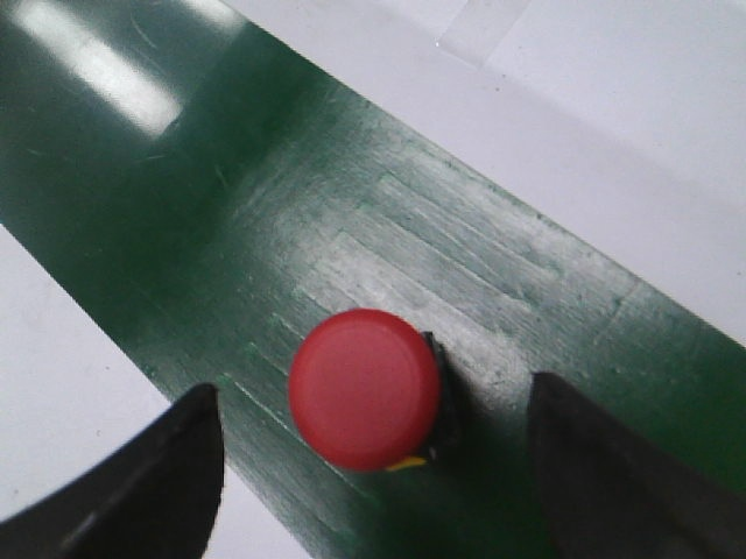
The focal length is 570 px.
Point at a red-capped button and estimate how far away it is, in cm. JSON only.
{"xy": [364, 372], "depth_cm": 13.2}
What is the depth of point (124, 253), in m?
0.242
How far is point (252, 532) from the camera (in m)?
0.275
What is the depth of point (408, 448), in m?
0.129
